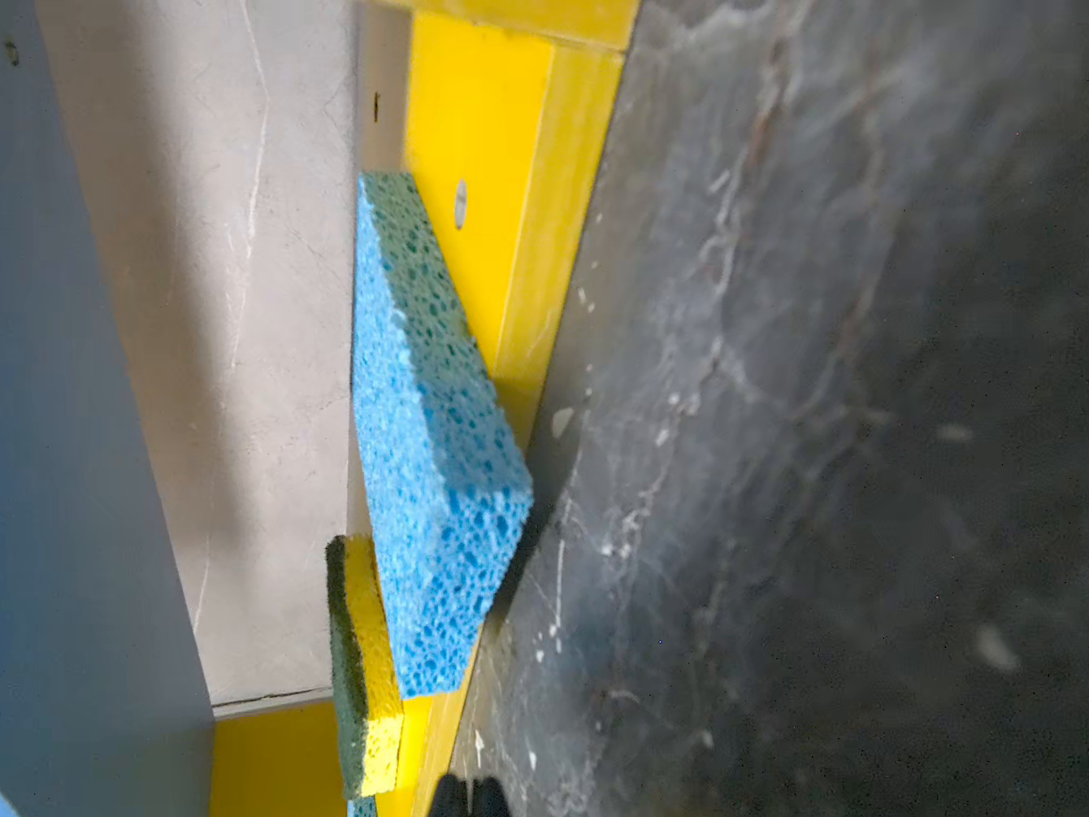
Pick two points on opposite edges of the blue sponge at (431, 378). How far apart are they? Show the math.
Real size ≈ 12.6 cm
Endpoints: (399, 174), (473, 644)
Apparent size = √((473 - 399)² + (644 - 174)²) = 476 px
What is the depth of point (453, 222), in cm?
13.1
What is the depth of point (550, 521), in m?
0.12
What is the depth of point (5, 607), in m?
0.15
